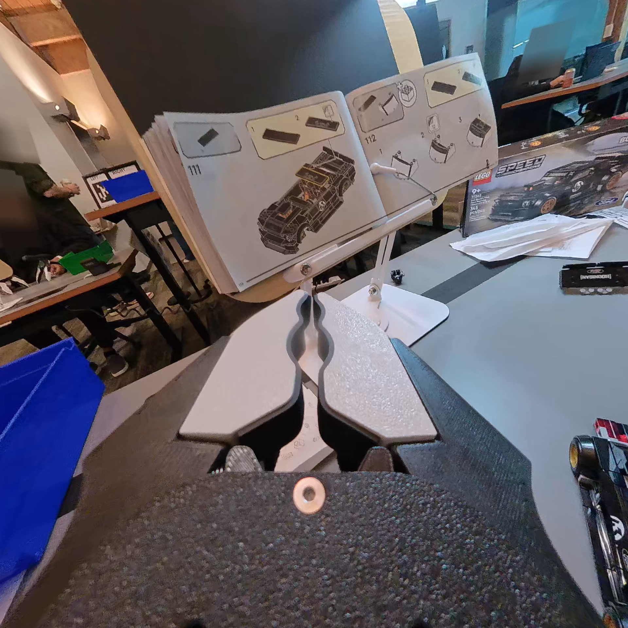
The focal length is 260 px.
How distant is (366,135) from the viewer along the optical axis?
264 millimetres

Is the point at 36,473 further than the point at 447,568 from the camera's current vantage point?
Yes

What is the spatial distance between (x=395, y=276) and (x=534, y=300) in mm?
203

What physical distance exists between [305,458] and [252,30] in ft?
1.259

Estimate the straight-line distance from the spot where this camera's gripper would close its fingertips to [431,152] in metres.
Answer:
0.266

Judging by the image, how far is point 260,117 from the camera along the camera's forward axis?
218mm

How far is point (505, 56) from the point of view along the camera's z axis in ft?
14.549

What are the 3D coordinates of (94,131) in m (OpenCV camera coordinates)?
(-3.393, -2.817, 4.070)

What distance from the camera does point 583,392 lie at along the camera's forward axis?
242 mm

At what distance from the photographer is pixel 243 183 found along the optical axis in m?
0.215

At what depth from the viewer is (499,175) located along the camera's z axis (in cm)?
47.9

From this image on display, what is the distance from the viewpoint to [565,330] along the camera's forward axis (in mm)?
303

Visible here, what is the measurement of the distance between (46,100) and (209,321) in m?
3.842

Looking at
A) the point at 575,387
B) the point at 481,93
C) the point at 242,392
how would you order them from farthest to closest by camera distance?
the point at 481,93
the point at 575,387
the point at 242,392

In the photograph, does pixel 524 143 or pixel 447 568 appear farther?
pixel 524 143

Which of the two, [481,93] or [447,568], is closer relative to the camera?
[447,568]

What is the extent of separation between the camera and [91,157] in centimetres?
383.1

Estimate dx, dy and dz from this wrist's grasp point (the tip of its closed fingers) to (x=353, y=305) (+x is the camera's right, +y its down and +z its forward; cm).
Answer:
(6.9, -0.5, 31.2)

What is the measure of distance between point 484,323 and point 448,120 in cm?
24.7

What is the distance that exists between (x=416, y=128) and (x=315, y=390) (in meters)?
0.319

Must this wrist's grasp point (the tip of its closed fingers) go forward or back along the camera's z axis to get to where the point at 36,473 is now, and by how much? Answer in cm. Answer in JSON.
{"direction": "forward", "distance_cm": 13.1}

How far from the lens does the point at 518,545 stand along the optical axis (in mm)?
47

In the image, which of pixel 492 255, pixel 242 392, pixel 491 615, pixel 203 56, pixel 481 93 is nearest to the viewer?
pixel 491 615

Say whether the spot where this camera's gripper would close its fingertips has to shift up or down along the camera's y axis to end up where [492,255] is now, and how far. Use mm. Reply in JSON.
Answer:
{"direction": "up", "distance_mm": 92}

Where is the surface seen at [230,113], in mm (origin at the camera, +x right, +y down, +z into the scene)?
(-65, -157, 206)

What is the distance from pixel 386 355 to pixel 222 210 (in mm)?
180

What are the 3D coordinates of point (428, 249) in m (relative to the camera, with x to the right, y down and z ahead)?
(0.246, -0.140, 0.567)
